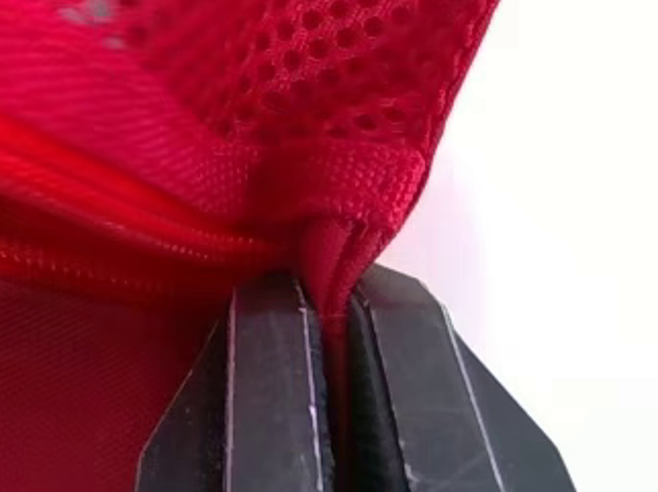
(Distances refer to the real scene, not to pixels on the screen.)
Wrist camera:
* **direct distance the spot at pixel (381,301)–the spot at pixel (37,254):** 42mm.
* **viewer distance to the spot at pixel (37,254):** 91mm.
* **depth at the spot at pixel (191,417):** 65mm.
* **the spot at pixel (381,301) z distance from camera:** 77mm.
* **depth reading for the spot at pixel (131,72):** 83mm.
